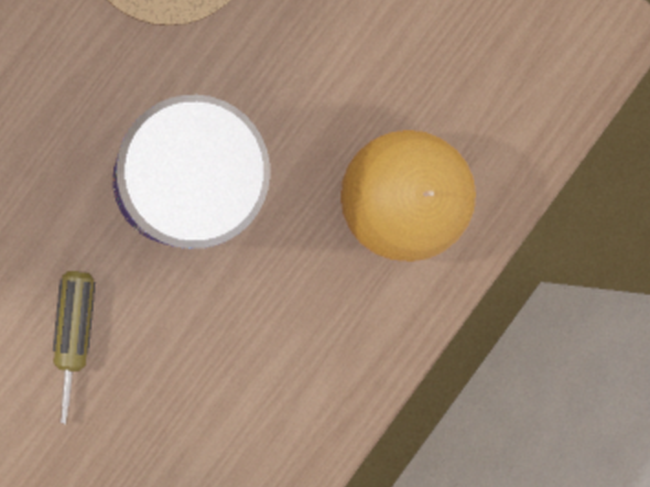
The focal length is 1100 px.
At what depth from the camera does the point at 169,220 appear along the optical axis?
0.52 meters

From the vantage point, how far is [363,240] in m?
0.61

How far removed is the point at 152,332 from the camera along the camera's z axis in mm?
626

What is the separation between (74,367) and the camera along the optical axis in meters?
0.60

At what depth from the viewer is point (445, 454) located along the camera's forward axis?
1481mm

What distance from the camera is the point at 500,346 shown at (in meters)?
1.57

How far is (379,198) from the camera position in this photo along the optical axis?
0.59 meters
